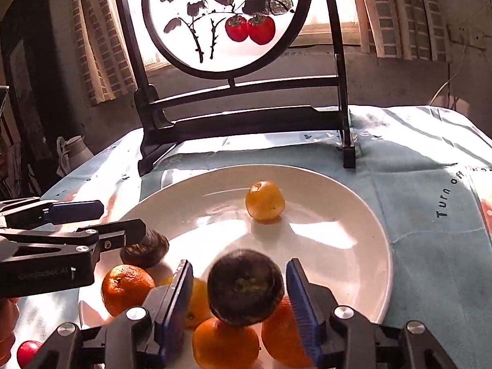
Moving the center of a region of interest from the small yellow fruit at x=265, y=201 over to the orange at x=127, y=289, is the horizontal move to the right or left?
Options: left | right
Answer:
left
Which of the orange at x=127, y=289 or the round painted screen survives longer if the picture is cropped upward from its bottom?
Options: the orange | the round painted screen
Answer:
the round painted screen
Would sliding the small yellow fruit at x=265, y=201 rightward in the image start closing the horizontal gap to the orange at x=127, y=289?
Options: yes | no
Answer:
no
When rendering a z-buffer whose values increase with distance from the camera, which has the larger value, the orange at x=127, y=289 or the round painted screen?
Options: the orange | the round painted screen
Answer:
the round painted screen
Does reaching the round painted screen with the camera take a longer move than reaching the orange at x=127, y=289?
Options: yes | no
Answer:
yes
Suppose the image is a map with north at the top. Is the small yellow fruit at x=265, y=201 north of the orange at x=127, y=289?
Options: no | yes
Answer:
yes
